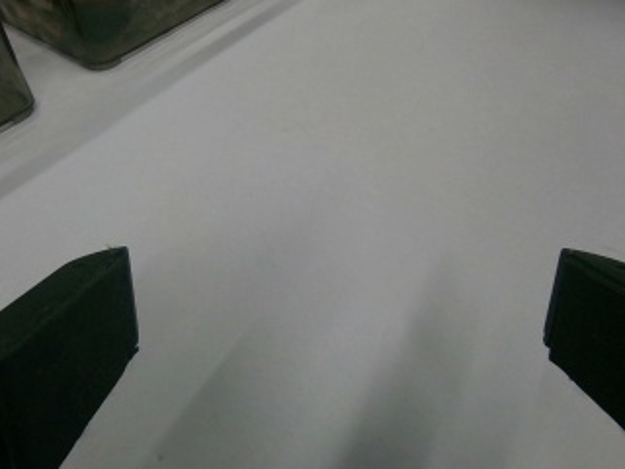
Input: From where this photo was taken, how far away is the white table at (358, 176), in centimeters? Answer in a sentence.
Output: The camera is separated from the white table at (358, 176) by 18.1 centimeters.
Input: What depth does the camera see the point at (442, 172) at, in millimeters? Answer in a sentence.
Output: The point at (442, 172) sits 189 millimeters from the camera.
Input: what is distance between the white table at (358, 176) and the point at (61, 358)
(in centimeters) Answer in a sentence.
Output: Measured point to point, the white table at (358, 176) and the point at (61, 358) are 13.8 centimeters apart.
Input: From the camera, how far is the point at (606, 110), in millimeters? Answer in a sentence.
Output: Relative to the camera, the point at (606, 110) sits at a depth of 234 millimeters.
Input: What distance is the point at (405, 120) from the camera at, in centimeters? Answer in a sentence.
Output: The range from the camera to the point at (405, 120) is 20.8 centimeters.
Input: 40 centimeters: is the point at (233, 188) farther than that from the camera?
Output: nope
